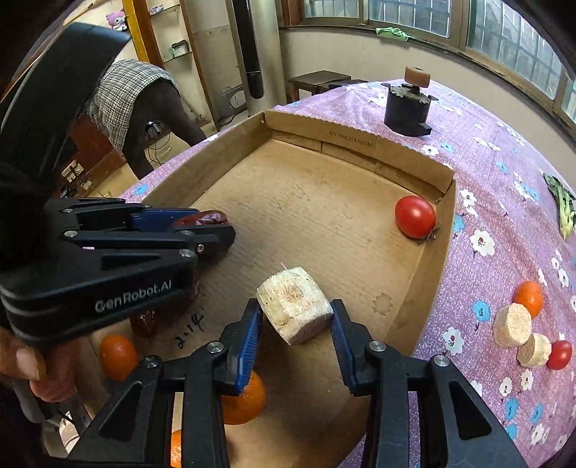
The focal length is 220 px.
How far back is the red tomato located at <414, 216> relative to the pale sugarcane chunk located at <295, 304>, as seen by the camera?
About 3.9 cm.
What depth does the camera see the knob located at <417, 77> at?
About 17.5 cm.
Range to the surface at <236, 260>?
About 15.4 cm.
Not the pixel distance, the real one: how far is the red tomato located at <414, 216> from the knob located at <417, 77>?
About 19.7 cm.
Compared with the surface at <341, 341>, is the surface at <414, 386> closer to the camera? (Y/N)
Y.
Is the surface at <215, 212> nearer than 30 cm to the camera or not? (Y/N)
Y.
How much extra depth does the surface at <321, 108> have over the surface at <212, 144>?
About 7.4 cm.
